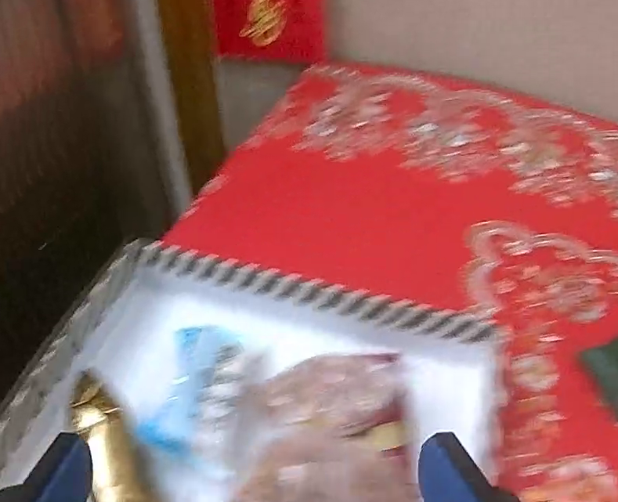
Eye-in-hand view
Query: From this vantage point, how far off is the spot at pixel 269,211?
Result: 375 mm.
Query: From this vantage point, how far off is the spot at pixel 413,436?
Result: 231 mm.
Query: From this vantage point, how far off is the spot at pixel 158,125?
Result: 668 mm.
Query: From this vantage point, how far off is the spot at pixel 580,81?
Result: 548 mm.
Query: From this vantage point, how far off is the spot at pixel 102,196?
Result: 586 mm.
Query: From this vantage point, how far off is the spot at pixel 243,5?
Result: 616 mm.
